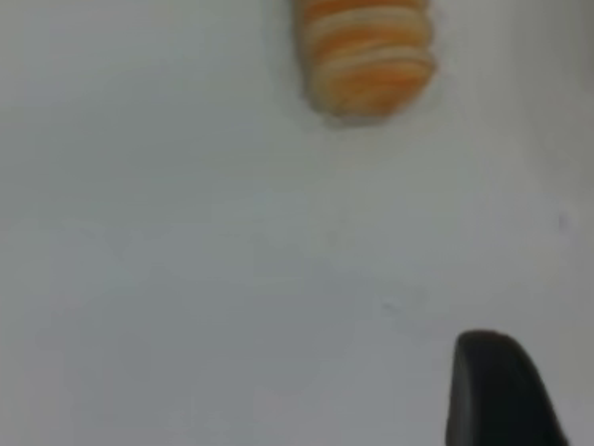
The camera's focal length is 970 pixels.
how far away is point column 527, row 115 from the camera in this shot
48 cm, roughly.
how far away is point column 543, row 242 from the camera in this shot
46 cm, roughly.
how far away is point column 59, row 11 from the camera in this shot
48 cm, roughly.
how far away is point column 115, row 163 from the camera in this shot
46 cm, roughly.
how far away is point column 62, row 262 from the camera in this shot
44 cm, roughly.
